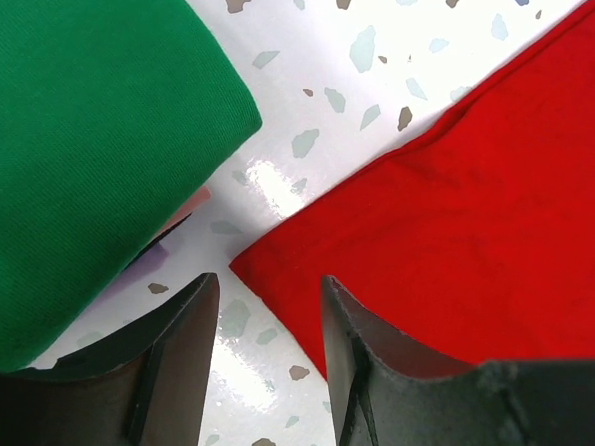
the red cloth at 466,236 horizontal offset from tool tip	right 10.6 cm
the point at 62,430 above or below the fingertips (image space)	below
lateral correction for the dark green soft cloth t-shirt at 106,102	left
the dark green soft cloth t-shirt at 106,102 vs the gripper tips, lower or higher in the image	higher
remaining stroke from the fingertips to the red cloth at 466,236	5.4 cm
